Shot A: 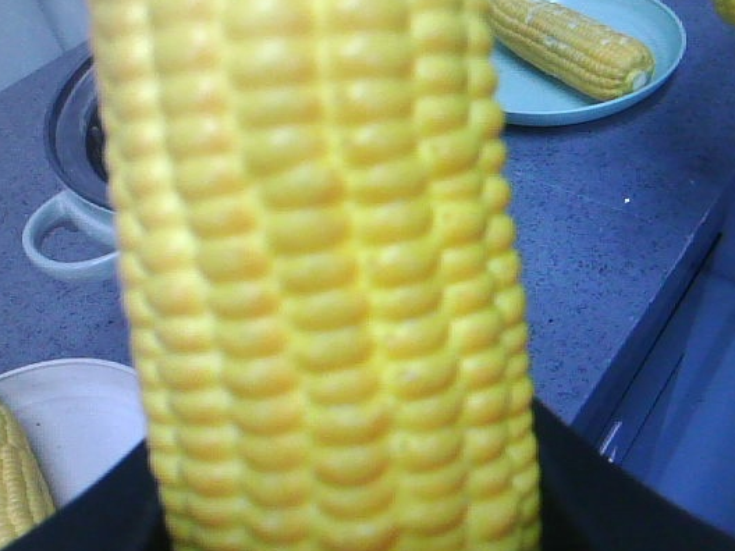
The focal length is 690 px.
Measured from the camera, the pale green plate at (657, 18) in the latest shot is 54 cm away.
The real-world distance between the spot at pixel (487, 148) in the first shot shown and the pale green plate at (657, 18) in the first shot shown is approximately 54 cm.
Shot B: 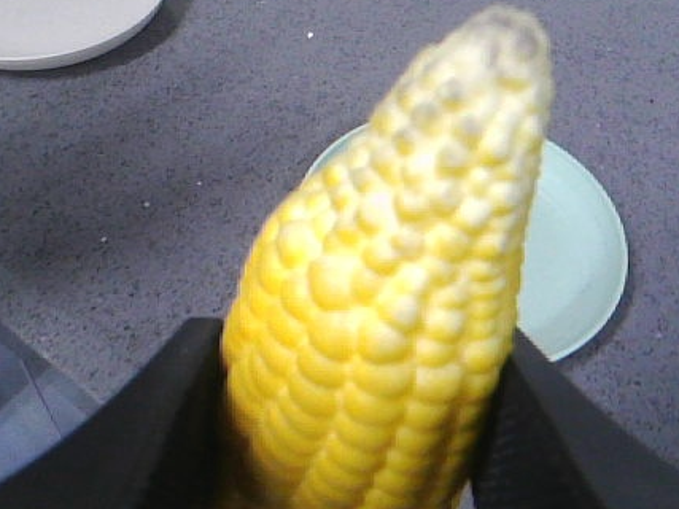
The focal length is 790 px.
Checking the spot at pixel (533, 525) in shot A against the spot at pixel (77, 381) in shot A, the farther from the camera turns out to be the spot at pixel (77, 381) in shot A.
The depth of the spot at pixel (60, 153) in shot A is 36 cm.
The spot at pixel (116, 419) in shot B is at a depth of 9 cm.
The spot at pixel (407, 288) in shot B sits 9 cm from the camera.
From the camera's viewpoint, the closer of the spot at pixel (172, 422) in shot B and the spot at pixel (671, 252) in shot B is the spot at pixel (172, 422) in shot B.
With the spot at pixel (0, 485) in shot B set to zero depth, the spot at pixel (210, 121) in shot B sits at 48 cm.
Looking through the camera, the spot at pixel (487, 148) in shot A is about 8 cm away.
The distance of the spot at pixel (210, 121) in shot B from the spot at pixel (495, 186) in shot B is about 48 cm.
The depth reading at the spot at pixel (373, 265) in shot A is 7 cm.
